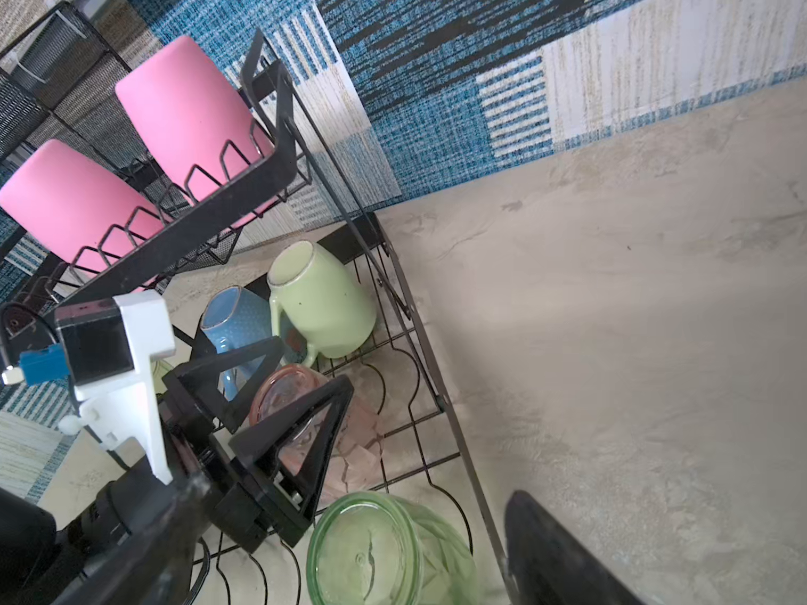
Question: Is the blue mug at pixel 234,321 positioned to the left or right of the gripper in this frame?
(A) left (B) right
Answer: A

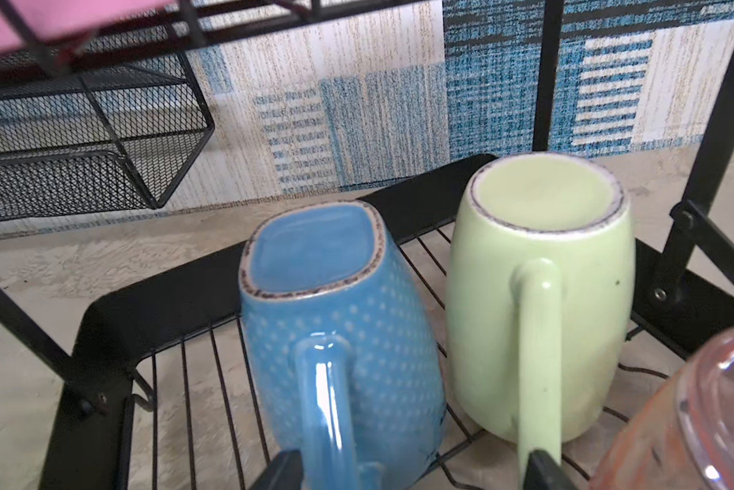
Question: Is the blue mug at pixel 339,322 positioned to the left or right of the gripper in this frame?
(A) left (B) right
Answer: A

